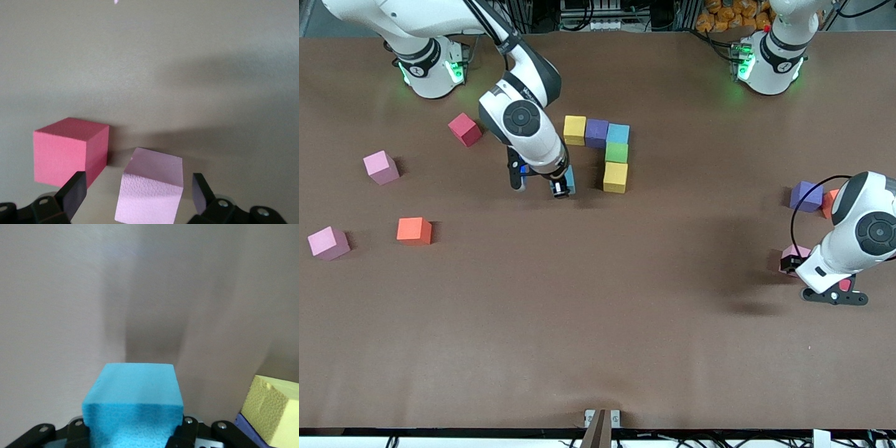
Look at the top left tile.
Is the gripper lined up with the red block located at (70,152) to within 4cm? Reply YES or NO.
NO
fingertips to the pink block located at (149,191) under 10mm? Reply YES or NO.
NO
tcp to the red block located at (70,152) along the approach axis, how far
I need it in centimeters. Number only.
2.1
